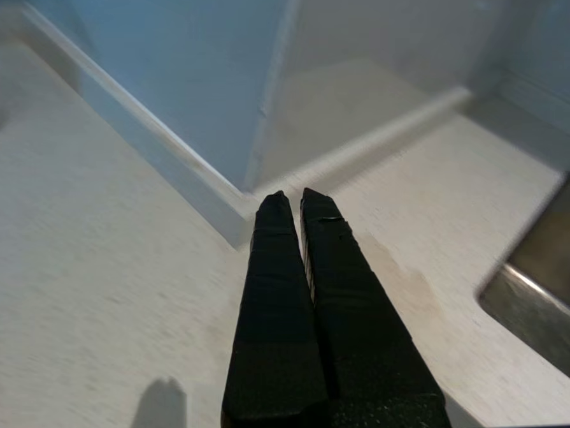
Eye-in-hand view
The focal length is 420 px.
Estimate the true distance between the spot at pixel (401, 295) and the spot at pixel (121, 395). Measure in centimeters. Digits only.

25.4

Report the point-to-point distance between the spot at pixel (25, 425) and the spot at pixel (92, 407). Measure in centimeters. Digits only.

3.8

Compute the depth of the spot at pixel (84, 418) in camera coordinates. Measure in centimeters. Digits only.

25.2

Which is closest to the camera between the spot at pixel (100, 397) and the spot at pixel (401, 295)?

spot at pixel (100, 397)

how far the spot at pixel (100, 397) from the spot at pixel (176, 413)
Measure in centimeters. Digits only.

5.1

Is the spot at pixel (176, 413) nearer than 20 centimeters to the camera or not? (Y/N)

N

